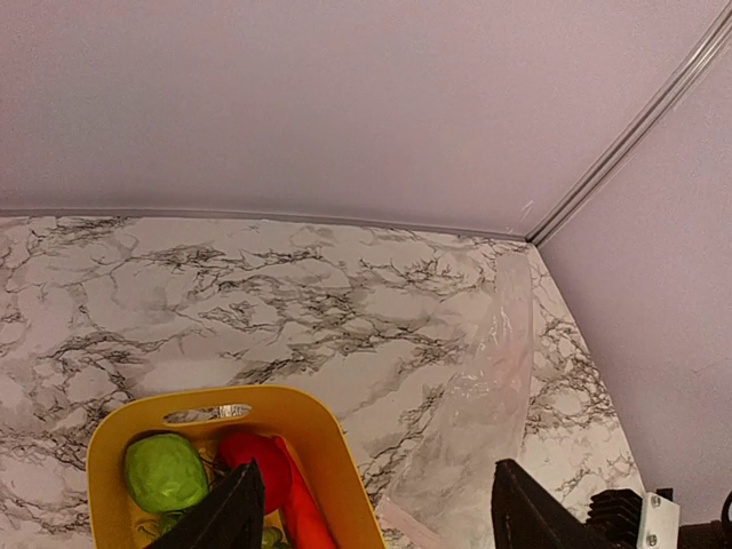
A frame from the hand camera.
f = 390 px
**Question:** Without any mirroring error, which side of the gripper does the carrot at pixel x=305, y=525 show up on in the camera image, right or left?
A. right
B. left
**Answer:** B

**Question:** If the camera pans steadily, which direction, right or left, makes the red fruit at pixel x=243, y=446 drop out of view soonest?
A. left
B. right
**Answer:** B

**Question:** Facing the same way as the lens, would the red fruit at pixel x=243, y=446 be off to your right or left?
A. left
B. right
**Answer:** A

